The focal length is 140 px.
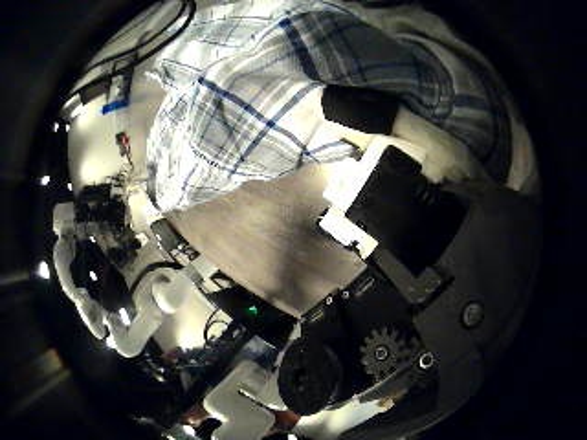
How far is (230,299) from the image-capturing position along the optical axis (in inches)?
20.87

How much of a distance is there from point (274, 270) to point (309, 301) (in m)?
0.082

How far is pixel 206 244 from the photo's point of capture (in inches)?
12.51

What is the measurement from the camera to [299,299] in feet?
0.720

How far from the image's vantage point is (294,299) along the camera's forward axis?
22.9cm

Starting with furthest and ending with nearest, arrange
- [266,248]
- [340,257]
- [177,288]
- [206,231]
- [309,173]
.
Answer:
[177,288]
[206,231]
[266,248]
[340,257]
[309,173]

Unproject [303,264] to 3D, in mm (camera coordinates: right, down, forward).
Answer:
(19, 60, 164)

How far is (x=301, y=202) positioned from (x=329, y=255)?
0.062 metres

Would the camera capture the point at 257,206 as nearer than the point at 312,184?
No

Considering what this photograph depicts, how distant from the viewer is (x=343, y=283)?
14.6cm

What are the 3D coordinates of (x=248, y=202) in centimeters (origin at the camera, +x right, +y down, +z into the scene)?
(-4.6, -1.6, 15.6)

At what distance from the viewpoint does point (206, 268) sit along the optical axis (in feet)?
1.536

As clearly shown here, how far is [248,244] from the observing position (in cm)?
20.3

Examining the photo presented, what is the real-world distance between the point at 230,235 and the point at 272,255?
8.5 cm

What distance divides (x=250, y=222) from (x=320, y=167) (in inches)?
4.47

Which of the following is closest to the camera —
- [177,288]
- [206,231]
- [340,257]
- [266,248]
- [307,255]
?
[340,257]

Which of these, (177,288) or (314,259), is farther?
(177,288)

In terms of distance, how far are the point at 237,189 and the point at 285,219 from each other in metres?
0.067

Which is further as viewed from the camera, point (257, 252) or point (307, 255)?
point (257, 252)

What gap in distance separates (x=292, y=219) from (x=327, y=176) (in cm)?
5.5

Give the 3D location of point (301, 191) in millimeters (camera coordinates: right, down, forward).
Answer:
(11, -21, 115)

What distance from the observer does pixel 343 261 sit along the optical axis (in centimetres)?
13.0

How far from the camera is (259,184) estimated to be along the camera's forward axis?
13.3 cm
